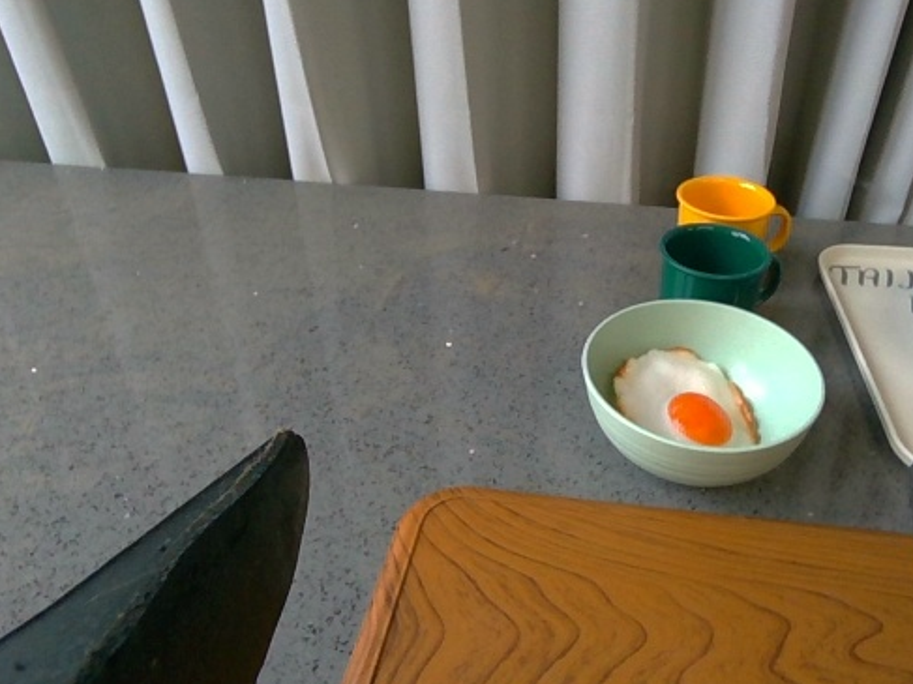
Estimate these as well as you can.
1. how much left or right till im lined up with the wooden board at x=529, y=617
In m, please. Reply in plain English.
Lining my fingers up with the wooden board at x=529, y=617 takes a sideways move of 0.01 m left.
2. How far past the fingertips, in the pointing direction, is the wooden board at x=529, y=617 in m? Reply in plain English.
The along-axis distance from the fingertips to the wooden board at x=529, y=617 works out to 0.13 m.
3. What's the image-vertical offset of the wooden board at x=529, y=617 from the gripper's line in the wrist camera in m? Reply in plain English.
In the gripper frame, the vertical correction needed to align with the wooden board at x=529, y=617 is 0.21 m down.
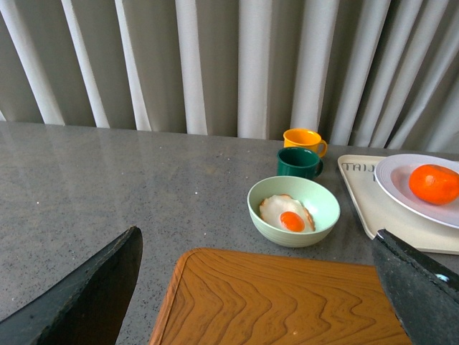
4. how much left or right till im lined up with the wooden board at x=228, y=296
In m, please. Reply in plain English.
Lining my fingers up with the wooden board at x=228, y=296 takes a sideways move of 0.01 m left.
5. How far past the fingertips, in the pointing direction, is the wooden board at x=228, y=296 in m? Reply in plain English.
The along-axis distance from the fingertips to the wooden board at x=228, y=296 works out to 0.13 m.
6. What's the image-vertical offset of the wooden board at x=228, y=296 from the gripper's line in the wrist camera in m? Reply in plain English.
In the gripper frame, the vertical correction needed to align with the wooden board at x=228, y=296 is 0.21 m down.
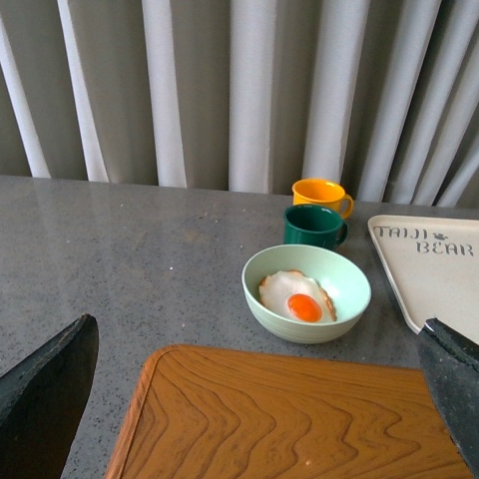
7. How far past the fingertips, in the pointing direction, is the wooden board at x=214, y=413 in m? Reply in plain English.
The along-axis distance from the fingertips to the wooden board at x=214, y=413 works out to 0.13 m.
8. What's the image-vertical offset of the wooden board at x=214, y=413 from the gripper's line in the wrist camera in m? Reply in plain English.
In the gripper frame, the vertical correction needed to align with the wooden board at x=214, y=413 is 0.21 m down.
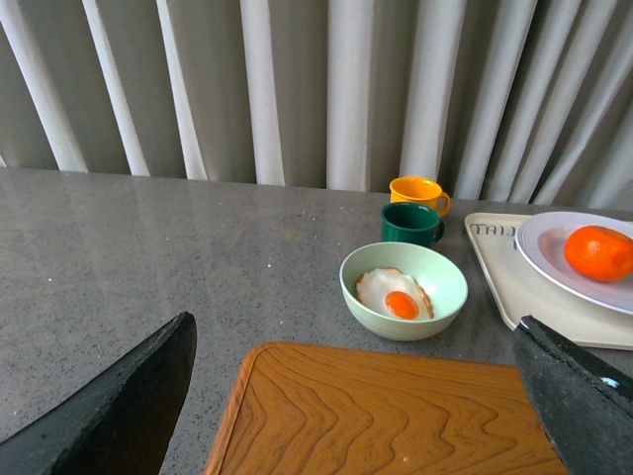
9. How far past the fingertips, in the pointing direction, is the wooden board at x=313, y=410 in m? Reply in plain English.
The along-axis distance from the fingertips to the wooden board at x=313, y=410 works out to 0.13 m.
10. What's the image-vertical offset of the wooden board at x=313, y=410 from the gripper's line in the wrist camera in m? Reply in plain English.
In the gripper frame, the vertical correction needed to align with the wooden board at x=313, y=410 is 0.21 m down.
